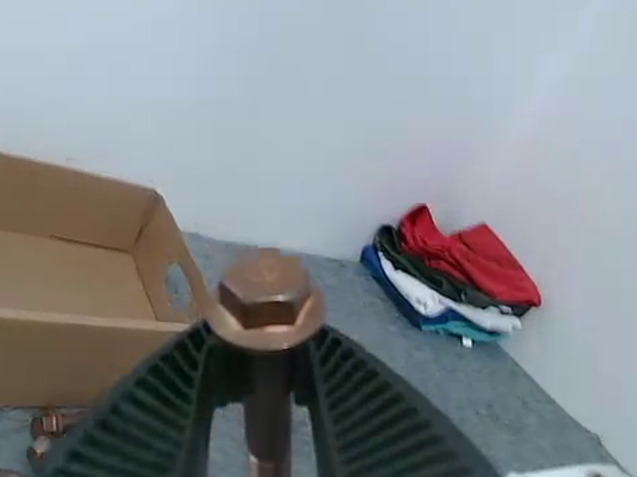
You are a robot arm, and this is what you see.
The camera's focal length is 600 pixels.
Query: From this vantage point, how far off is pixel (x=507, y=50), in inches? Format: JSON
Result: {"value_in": 28.7}
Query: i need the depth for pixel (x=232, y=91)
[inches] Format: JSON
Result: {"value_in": 22.4}
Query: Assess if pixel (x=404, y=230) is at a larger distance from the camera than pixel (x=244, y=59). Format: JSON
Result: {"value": true}
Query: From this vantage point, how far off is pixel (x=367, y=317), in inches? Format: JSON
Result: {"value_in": 26.7}
